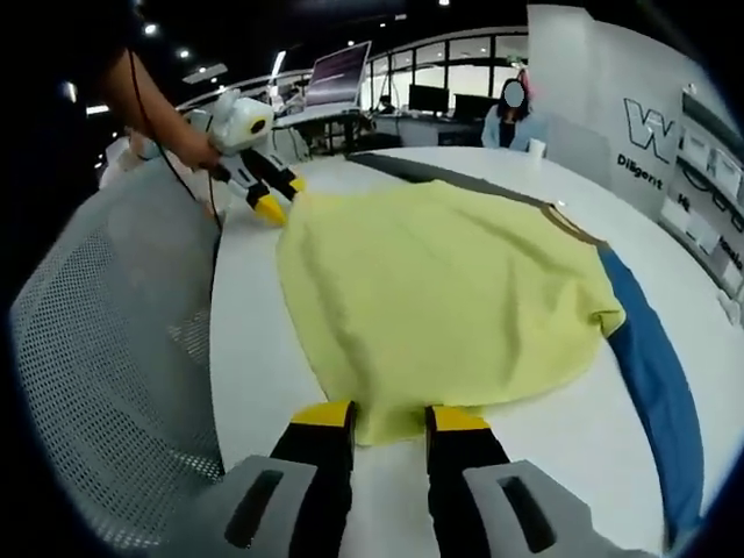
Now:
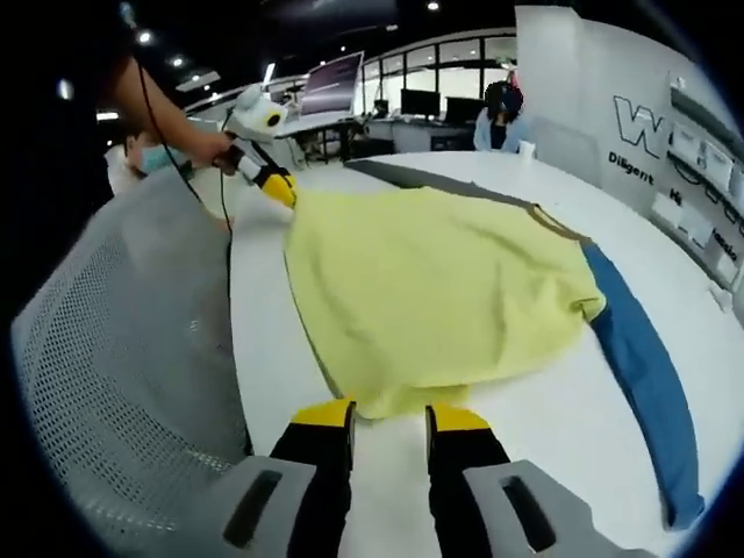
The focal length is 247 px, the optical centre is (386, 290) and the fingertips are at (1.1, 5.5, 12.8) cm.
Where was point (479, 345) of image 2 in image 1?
[488, 362]
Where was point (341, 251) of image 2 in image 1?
[340, 250]
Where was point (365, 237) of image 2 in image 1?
[365, 235]
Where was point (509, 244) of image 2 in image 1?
[524, 246]
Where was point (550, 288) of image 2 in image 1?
[568, 296]
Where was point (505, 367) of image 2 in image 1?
[516, 387]
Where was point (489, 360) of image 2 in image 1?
[499, 378]
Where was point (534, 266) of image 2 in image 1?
[550, 271]
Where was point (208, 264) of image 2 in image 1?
[199, 259]
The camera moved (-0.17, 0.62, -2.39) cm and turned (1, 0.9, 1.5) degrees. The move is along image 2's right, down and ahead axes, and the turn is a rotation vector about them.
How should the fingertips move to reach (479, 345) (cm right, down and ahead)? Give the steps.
Match in image 1: (488, 362)
Lens distortion: too large to triangulate
Depth by eye ≈ 16.8 cm
Right of the camera ≈ 6.8 cm
Down from the camera ≈ 4.1 cm
Offset = (right, down, depth) − fingertips = (6.8, 4.1, 16.8) − (1.1, 5.5, 12.8) = (5.7, -1.4, 4.0) cm
Would closing now pinch that exact spot? no
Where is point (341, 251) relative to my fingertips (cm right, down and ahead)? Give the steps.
Match in image 1: (340, 250)
Lens distortion: small
With the camera's turn undone = (340, 250) rotated by (-1, -0.9, -1.5) degrees = (335, 256)
Shift in x = 335 − 341 = -6 px, too small to triangulate
Depth by eye ≈ 25.8 cm
Right of the camera = (x − centre x) × depth / focal length = (341 − 386) × 25.8 / 247 = -4.7 cm
Down from the camera = (y − centre y) × depth / focal length = (251 − 290) × 25.8 / 247 = -4.1 cm
Offset = (right, down, depth) − fingertips = (-4.7, -4.1, 25.8) − (1.1, 5.5, 12.8) = (-5.8, -9.6, 13.0) cm
Would closing now pinch that exact spot? no
